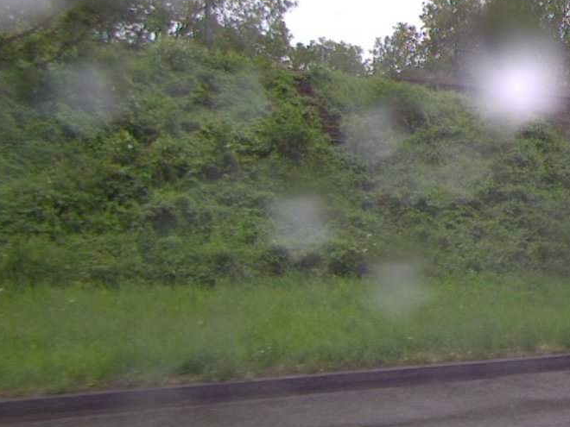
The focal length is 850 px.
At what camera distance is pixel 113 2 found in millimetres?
12780

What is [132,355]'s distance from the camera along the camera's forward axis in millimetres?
9452

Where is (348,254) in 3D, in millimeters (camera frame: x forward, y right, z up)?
(16645, 1235, -748)

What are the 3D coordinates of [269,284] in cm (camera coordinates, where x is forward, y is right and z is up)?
(1522, -22, -118)

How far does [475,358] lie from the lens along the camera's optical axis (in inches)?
393

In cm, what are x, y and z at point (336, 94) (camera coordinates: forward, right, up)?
(2465, 149, 327)

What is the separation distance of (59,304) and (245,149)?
9.01 m

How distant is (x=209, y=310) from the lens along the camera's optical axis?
42.8ft

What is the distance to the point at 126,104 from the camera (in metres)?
21.6

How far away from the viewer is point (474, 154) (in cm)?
2292

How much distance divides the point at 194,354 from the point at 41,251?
21.3 feet

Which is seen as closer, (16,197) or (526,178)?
(16,197)

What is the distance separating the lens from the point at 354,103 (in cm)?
2465

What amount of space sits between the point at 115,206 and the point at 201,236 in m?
2.02

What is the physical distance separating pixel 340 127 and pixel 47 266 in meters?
9.47

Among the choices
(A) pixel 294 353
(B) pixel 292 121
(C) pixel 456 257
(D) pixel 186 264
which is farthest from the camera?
(B) pixel 292 121

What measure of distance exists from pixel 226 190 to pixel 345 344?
9.68 meters

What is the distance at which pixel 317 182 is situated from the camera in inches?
791

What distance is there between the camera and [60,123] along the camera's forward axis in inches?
804

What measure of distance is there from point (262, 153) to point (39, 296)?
27.3 ft

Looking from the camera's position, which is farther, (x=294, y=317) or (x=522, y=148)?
(x=522, y=148)

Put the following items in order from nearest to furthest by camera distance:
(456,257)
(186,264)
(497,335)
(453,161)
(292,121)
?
(497,335), (186,264), (456,257), (292,121), (453,161)

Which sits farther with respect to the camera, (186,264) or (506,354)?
(186,264)
